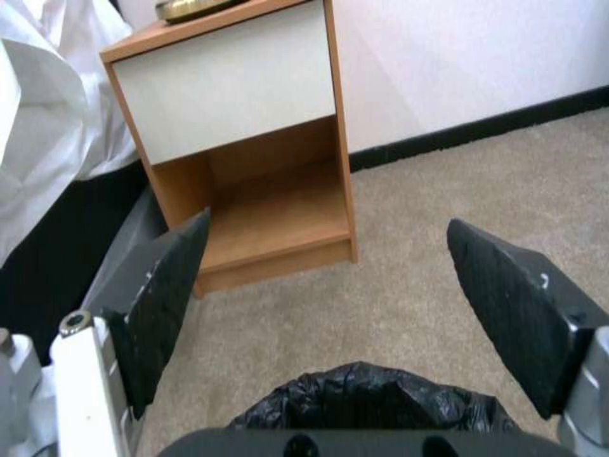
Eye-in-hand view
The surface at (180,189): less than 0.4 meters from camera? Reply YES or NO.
NO
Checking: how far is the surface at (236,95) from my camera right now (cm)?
51.9 centimeters
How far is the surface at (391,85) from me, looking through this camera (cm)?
85.3 centimeters
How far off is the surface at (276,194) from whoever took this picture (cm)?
83.8 centimeters
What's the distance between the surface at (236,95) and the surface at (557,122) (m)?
0.944 meters
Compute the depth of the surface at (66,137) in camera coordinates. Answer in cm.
40.0 centimeters
